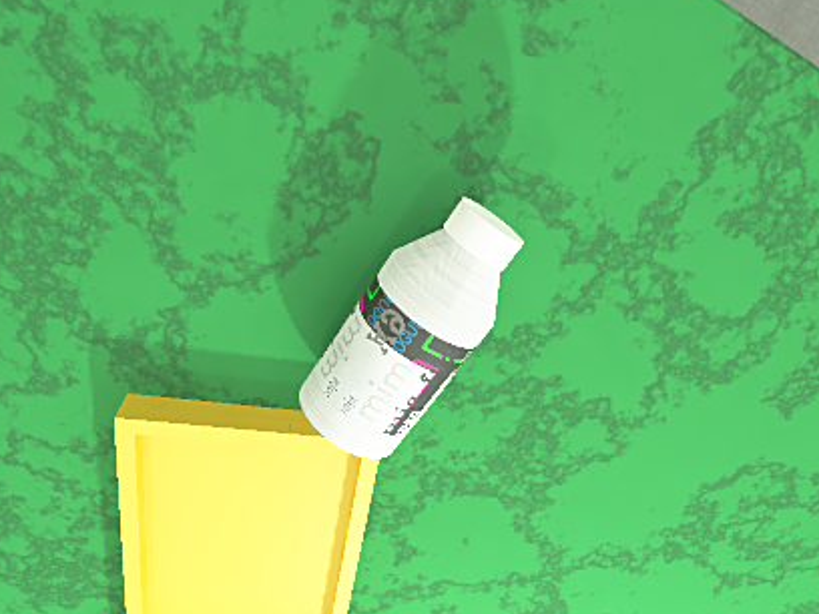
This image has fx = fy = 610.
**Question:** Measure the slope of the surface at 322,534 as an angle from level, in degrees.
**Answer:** 0

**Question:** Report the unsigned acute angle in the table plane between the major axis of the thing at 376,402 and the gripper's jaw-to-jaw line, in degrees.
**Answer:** 56

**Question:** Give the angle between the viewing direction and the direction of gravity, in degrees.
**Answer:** 26

